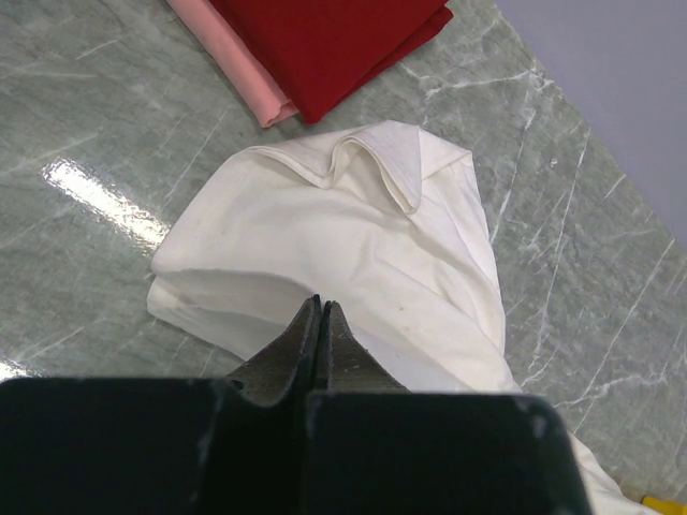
**Compute the norm of the vector from point (311, 82) to point (398, 159). In cm, please. A rough figure will do. Don't use digits.**
Ten centimetres.

**quick q: point (536, 288) under 20 centimetres from the cam?**
No.

**need distance point (565, 498) to point (143, 222)
In cm, please. A rough figure will do. Don't use digits.**
Thirty-one centimetres.

